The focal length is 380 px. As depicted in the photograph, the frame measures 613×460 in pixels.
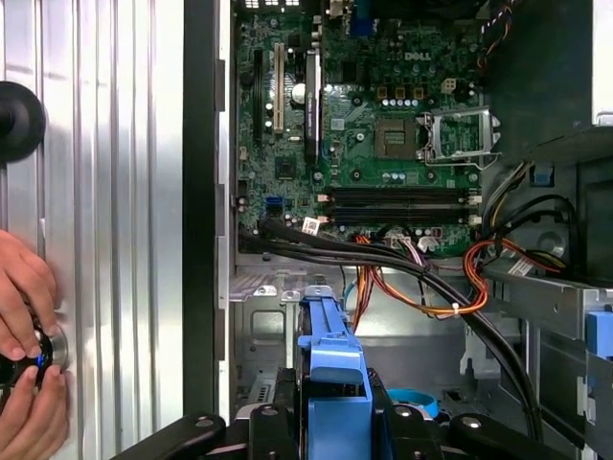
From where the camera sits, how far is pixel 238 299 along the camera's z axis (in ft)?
0.793

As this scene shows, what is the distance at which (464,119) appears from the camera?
1.249ft

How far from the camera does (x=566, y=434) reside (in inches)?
10.08

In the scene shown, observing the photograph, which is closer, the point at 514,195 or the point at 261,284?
the point at 261,284

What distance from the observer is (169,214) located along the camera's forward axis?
401 millimetres

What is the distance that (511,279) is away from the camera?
315 mm

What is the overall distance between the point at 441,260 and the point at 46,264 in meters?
0.409

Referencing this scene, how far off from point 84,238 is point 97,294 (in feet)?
0.203

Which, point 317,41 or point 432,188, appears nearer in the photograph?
point 317,41

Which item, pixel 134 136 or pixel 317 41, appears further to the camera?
pixel 134 136

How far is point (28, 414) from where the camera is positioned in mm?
357

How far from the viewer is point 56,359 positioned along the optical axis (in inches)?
15.39

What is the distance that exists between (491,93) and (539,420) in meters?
0.290

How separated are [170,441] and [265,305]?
1.000 feet

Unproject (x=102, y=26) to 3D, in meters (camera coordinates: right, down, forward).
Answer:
(-0.217, -0.221, 0.397)

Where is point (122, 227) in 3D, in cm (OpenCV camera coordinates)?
(-19.6, -0.7, 40.1)

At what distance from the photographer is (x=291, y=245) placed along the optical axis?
316 millimetres

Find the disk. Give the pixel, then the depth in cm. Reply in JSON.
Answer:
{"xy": [330, 350], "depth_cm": 13.2}
